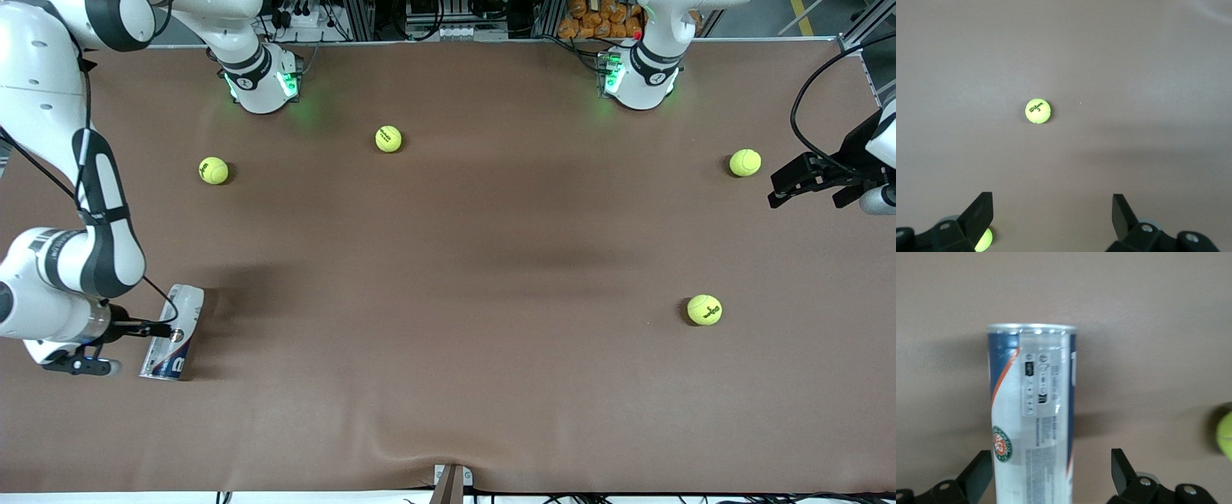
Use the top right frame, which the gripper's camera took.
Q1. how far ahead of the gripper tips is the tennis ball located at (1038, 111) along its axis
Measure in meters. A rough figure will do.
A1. 0.38 m forward.

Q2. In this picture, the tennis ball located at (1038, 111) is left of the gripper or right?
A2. Going by the photo, left.

